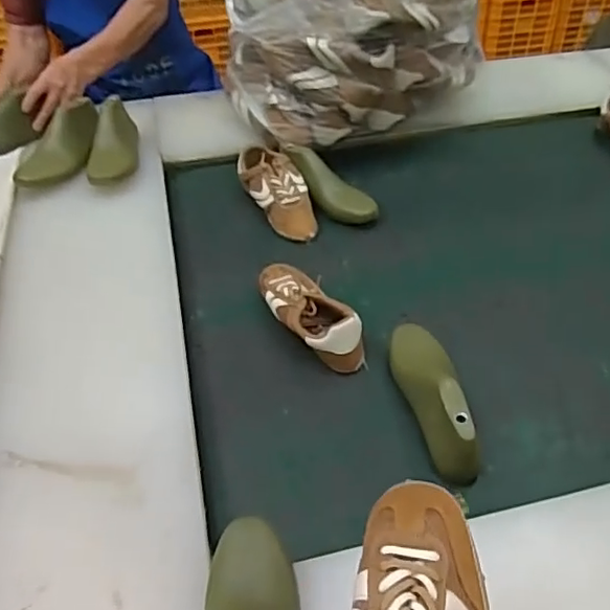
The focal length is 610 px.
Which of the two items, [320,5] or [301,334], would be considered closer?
[301,334]

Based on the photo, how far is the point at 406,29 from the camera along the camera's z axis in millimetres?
1065

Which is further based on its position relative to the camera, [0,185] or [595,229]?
[0,185]

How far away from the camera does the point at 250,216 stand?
107.3 centimetres

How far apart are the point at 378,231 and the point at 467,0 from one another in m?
0.448

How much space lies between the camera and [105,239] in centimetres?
99.9

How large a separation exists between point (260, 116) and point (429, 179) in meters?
0.334

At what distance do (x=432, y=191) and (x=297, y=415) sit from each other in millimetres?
565

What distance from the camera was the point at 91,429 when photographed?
2.288 feet

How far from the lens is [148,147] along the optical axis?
119.2 centimetres

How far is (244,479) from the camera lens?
67.9 centimetres

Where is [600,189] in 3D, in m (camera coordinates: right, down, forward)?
(0.543, -0.209, 1.100)

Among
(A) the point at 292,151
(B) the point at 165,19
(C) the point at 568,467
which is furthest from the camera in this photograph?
(B) the point at 165,19

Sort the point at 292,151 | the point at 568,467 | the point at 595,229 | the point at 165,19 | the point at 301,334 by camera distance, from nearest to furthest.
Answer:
the point at 568,467 < the point at 301,334 < the point at 595,229 < the point at 292,151 < the point at 165,19

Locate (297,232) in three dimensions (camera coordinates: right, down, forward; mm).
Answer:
(-10, -115, 1017)

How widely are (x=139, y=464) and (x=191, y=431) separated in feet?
0.221

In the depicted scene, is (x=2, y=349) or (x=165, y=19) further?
(x=165, y=19)

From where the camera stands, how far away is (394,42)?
3.536 ft

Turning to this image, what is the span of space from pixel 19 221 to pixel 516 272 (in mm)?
782

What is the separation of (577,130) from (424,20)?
0.455 m

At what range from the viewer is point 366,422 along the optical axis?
73.5cm

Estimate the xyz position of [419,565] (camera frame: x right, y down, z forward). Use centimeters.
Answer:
(6.9, 15.9, 35.4)

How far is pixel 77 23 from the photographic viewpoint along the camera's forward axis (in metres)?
1.361
